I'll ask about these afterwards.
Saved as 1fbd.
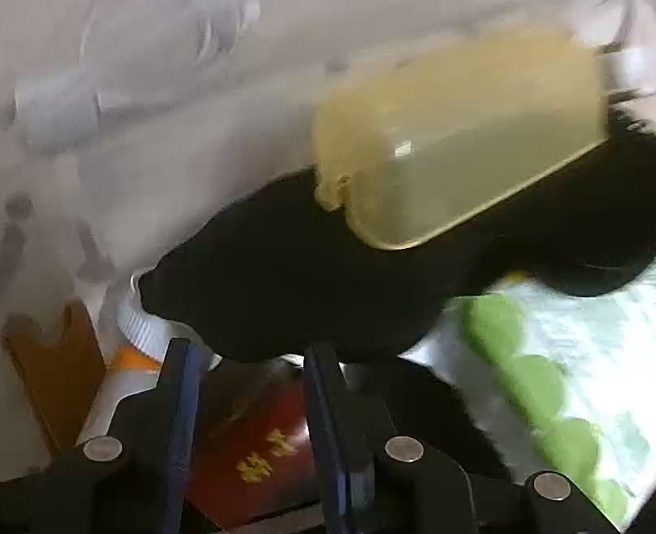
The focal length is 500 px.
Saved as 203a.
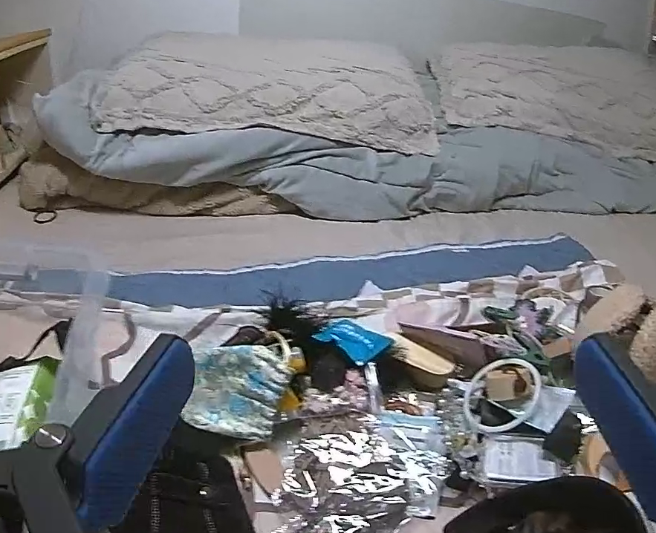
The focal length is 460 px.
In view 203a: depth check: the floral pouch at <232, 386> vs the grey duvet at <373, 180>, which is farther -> the grey duvet
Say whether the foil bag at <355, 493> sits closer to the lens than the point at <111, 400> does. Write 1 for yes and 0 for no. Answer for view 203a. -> 0
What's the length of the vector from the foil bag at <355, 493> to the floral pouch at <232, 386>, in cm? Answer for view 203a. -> approximately 14.3 centimetres
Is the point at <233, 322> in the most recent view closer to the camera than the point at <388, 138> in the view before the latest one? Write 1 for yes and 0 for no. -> 0
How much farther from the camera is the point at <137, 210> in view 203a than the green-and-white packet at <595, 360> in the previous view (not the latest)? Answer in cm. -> 62.4 centimetres
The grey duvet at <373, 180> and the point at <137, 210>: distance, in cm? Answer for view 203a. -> approximately 42.7 centimetres
